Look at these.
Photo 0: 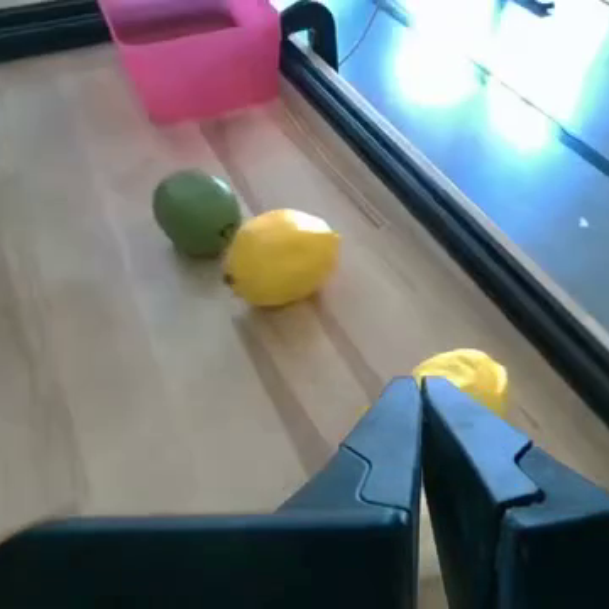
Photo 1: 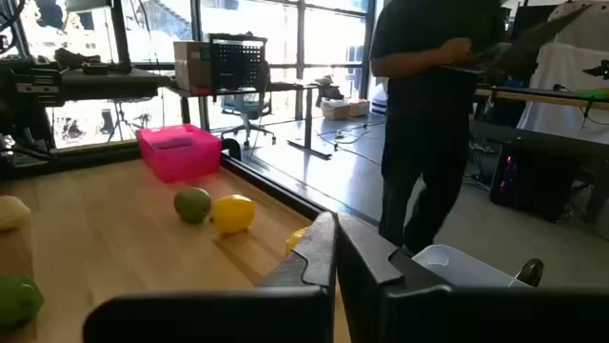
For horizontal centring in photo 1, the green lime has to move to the right.
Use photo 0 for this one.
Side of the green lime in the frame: left.
